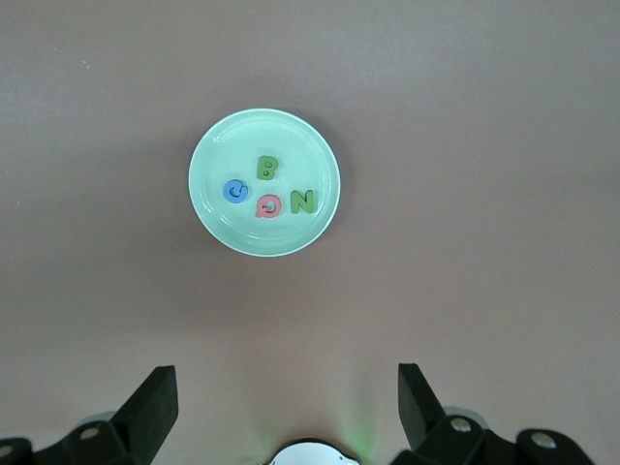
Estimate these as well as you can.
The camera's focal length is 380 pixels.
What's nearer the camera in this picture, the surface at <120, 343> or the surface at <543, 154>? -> The surface at <543, 154>, I think.
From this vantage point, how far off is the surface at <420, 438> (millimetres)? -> It's about 115 mm away.
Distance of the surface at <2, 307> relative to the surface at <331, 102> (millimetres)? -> roughly 590 mm
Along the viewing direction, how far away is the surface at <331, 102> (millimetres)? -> The camera is 480 mm from the surface at <331, 102>.
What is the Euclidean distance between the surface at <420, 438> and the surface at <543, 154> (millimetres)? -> That's roughly 509 mm.
